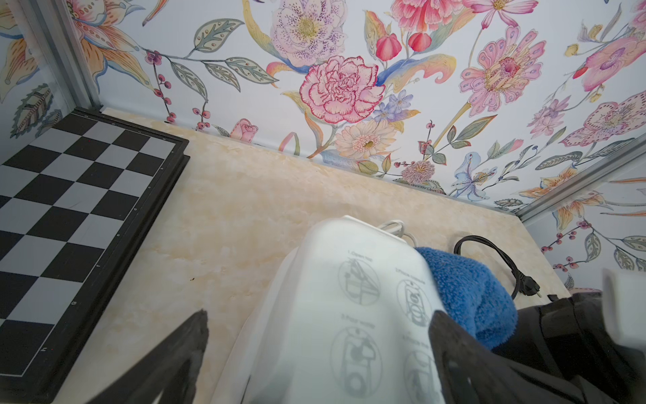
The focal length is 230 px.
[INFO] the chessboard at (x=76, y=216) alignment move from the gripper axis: left: 27.7cm, then down: 4.7cm
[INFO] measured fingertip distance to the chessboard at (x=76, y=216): 32.2cm
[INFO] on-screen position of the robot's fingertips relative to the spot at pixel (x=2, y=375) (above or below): above
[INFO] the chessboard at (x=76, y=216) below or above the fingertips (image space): above
